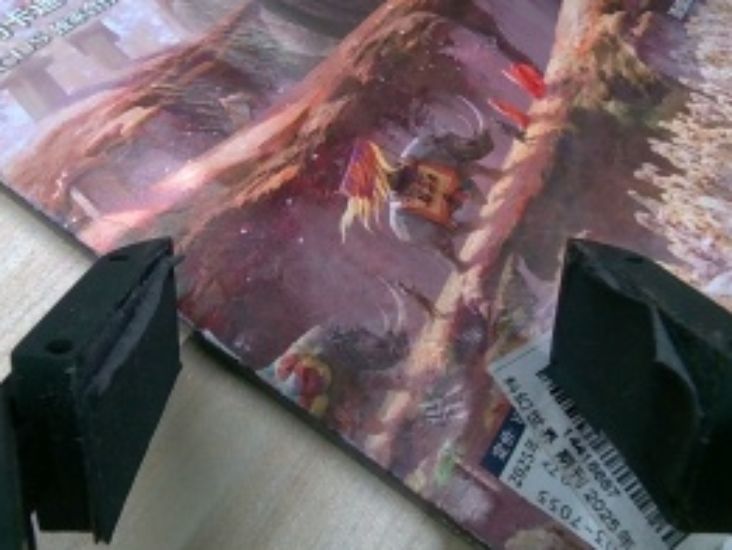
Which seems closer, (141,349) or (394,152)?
(141,349)

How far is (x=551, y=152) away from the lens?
5.30 inches

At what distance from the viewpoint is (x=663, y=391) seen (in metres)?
0.076

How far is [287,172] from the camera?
0.396 feet

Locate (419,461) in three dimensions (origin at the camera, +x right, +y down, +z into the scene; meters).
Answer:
(0.009, 0.031, 0.104)

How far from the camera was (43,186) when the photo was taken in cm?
11.4

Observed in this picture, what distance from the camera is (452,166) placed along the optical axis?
0.128 meters

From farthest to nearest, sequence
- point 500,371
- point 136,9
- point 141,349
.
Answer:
point 136,9 > point 500,371 > point 141,349

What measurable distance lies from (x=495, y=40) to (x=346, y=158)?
53mm

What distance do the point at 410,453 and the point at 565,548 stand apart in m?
0.029

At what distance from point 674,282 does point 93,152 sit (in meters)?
0.104

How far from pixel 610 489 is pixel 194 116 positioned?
0.342 feet

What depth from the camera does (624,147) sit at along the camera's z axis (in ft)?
0.457

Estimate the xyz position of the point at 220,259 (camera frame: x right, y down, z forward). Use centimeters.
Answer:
(-2.7, -0.3, 11.0)

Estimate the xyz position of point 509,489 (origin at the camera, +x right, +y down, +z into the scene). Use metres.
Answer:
(0.024, 0.036, 0.105)

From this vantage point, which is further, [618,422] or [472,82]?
[472,82]

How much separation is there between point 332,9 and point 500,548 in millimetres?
120

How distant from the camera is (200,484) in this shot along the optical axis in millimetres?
98

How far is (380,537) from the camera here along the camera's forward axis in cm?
9.9

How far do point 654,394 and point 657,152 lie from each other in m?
0.081

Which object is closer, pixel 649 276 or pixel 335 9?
pixel 649 276

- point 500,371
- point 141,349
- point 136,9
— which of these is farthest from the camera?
point 136,9

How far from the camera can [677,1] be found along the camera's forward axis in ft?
0.539
